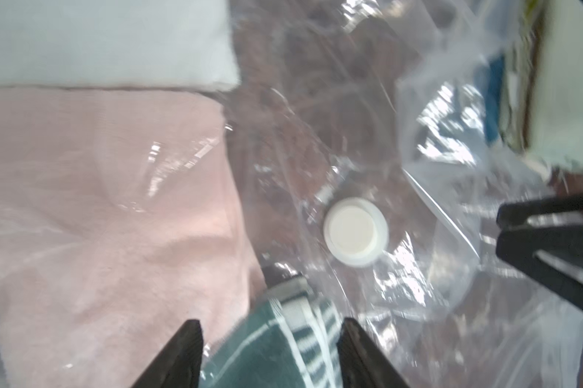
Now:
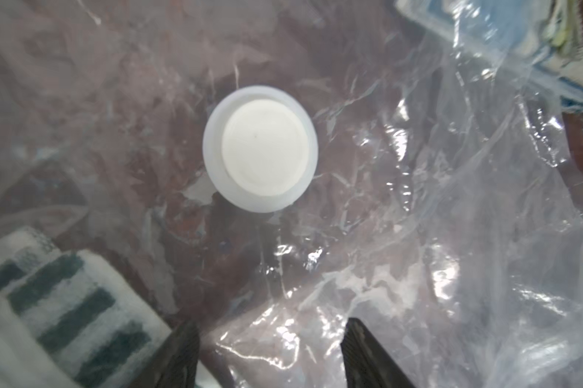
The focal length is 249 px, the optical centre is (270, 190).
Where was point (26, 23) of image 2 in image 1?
[270, 113]
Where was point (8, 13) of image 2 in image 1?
[264, 108]
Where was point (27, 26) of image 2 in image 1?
[270, 114]
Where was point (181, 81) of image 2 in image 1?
[324, 144]
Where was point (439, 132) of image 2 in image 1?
[445, 186]
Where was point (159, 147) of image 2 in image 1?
[312, 174]
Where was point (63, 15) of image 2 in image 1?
[283, 110]
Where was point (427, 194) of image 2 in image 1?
[435, 220]
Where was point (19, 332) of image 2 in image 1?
[249, 249]
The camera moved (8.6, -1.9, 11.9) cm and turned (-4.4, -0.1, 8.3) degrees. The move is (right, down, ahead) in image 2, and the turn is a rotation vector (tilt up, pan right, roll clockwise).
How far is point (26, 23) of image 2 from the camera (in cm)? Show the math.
In image 1: (270, 113)
Lens distortion: small, but non-square pixels can throw off triangulation
Estimated depth ≈ 9.7 cm
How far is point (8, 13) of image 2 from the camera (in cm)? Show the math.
In image 1: (264, 108)
Lens distortion: small, but non-square pixels can throw off triangulation
Estimated depth ≈ 9.6 cm
